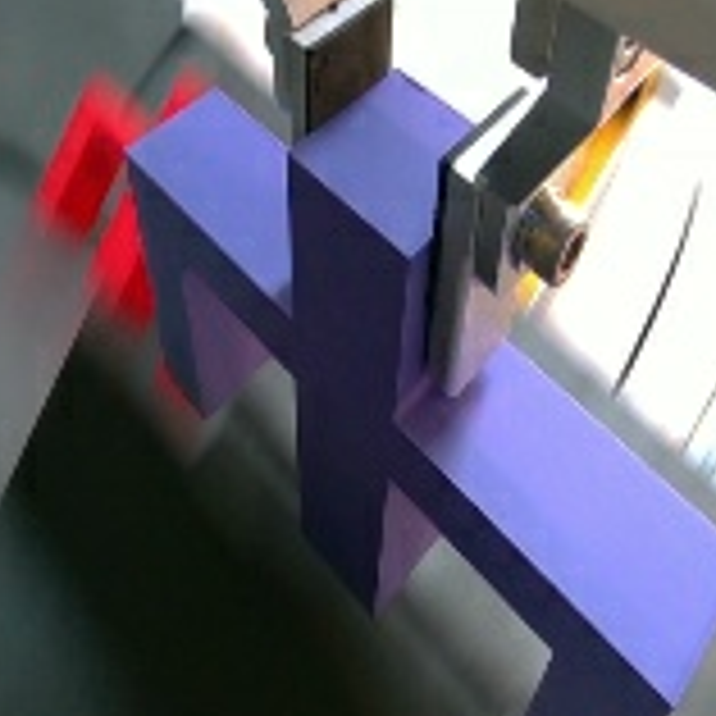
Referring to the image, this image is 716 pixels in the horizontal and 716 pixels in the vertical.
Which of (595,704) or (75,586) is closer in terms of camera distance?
(595,704)

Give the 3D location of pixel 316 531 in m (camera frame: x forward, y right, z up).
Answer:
(0.187, -0.011, -0.034)

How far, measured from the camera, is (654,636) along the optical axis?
12.3 cm

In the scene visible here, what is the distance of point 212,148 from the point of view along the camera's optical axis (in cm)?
18.5

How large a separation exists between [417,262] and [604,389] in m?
0.384

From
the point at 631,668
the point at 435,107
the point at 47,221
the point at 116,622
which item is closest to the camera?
the point at 631,668

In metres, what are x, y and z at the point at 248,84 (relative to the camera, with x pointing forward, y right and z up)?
(0.611, -0.092, 0.172)

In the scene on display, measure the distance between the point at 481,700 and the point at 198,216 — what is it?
10.4 cm

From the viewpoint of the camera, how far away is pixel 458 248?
116mm

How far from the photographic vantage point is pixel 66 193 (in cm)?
43.9

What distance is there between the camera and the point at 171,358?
0.723 feet

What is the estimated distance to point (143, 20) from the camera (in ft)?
1.947

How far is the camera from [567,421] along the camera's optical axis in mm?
145

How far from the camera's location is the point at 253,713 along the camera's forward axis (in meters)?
0.150

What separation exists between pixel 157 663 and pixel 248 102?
0.486m

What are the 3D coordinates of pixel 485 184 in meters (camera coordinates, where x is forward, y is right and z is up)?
(0.108, 0.019, 0.019)

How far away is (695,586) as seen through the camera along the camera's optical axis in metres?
0.128

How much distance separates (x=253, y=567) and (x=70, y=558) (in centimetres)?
5.2

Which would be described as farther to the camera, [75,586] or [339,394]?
[75,586]

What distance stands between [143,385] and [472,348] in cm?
8.3

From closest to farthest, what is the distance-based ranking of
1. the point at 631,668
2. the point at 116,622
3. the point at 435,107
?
the point at 631,668, the point at 435,107, the point at 116,622

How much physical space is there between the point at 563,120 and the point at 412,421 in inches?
2.08

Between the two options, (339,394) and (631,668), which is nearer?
(631,668)
